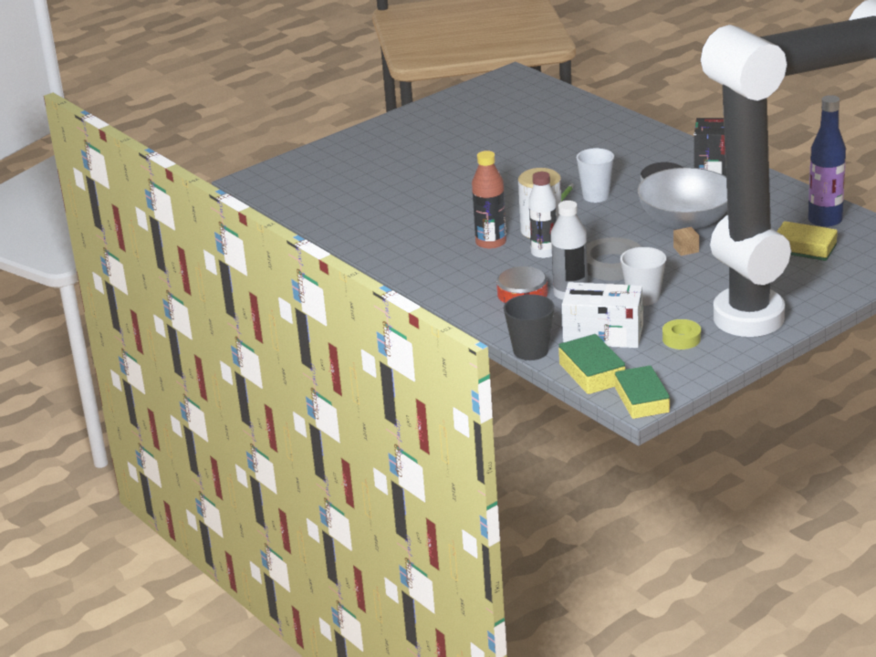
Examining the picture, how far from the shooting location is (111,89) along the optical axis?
5564 millimetres

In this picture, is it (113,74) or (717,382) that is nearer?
(717,382)

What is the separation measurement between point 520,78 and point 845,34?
1149 mm

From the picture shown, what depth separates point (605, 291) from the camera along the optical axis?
3048 mm

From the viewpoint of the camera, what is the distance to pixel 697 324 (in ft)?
10.011

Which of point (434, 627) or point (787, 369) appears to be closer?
point (434, 627)

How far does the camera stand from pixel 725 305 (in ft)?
10.057

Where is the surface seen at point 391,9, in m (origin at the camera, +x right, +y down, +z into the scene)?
(-0.114, -0.792, 4.731)

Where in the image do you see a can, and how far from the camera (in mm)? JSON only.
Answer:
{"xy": [521, 283], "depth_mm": 3168}

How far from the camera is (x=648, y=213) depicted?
131.59 inches

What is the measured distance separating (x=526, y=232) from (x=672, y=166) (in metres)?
0.330

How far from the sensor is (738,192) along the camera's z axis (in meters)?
2.932

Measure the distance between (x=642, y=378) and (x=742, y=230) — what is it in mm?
286

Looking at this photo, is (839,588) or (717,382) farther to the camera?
(839,588)

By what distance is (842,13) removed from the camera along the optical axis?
18.680 feet

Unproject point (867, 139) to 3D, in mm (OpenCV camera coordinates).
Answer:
(1121, -494, 4972)

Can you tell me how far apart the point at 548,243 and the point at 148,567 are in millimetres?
1015

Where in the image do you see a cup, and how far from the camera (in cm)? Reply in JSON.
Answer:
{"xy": [644, 271], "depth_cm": 310.2}

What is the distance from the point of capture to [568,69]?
14.671ft
